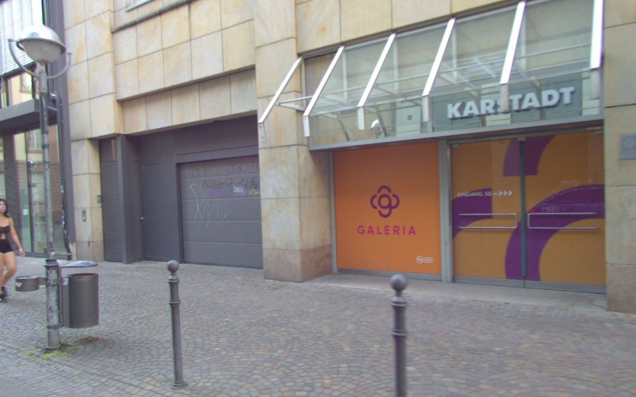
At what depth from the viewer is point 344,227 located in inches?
351

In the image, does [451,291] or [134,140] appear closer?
[451,291]

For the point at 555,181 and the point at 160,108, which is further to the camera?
the point at 160,108

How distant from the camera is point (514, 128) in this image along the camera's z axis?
696cm

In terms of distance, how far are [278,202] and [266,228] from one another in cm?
56

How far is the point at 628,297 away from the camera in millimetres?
5760

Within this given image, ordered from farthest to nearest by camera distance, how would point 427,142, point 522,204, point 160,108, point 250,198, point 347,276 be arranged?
1. point 160,108
2. point 250,198
3. point 347,276
4. point 427,142
5. point 522,204

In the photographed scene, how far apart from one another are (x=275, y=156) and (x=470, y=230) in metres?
3.46

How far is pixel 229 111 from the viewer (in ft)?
30.4

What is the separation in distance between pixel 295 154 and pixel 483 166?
302 cm

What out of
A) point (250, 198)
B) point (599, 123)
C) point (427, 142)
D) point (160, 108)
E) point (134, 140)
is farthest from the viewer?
point (134, 140)

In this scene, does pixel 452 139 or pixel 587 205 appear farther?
pixel 452 139

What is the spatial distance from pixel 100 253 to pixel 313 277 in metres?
6.44

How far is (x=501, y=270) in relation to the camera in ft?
24.6

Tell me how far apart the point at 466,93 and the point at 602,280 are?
317cm

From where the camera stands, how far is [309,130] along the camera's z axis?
22.2 feet

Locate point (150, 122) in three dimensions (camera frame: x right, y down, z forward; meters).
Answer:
(-3.84, -1.68, 10.57)

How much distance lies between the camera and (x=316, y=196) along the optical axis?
857cm

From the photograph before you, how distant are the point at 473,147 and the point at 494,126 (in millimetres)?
879

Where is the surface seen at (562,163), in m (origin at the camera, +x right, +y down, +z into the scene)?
(3.44, -0.47, 7.01)

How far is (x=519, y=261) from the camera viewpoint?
24.2ft

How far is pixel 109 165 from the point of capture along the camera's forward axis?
38.2 ft

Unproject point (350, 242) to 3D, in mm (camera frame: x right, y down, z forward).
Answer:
(586, 798, 8850)
